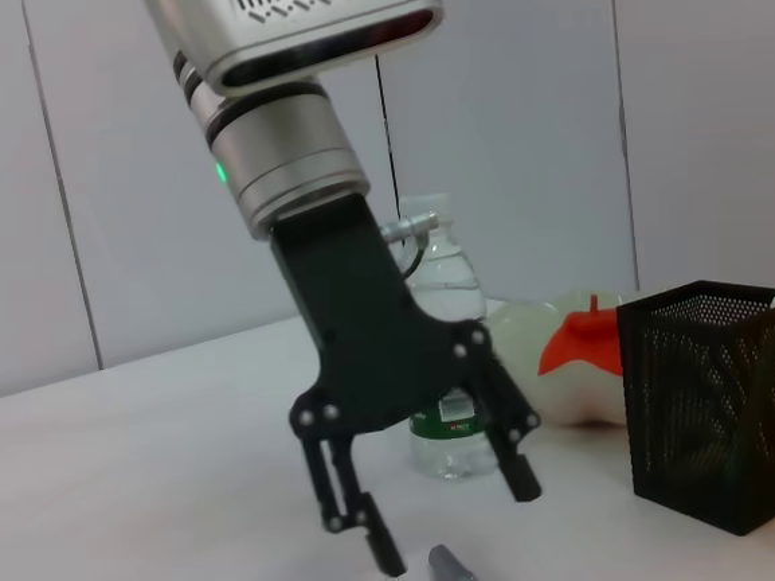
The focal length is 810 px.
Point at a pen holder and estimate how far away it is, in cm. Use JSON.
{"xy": [720, 396], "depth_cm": 39.6}
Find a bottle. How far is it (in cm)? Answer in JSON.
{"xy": [451, 449], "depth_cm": 50.2}
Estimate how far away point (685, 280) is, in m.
0.734
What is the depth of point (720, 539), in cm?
40.6
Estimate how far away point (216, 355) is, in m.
0.883
